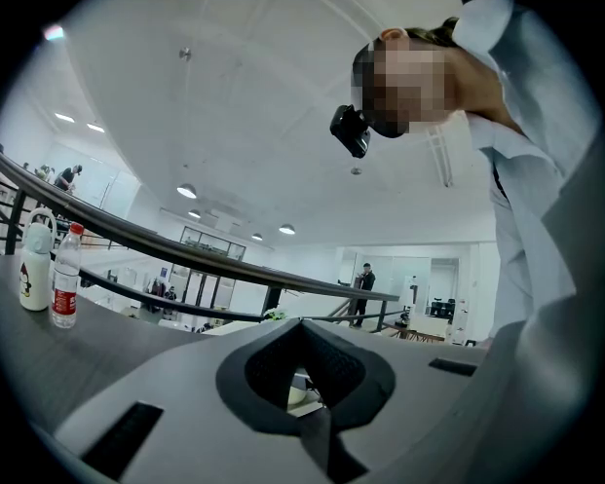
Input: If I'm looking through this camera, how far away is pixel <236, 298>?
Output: 7.11 m
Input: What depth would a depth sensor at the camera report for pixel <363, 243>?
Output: 3.57 m
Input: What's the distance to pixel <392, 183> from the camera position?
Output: 3.09 m
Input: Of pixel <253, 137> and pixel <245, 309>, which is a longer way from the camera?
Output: pixel <245, 309>
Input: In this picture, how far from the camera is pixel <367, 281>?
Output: 3.50 m
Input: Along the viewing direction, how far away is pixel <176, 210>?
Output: 5.19 m
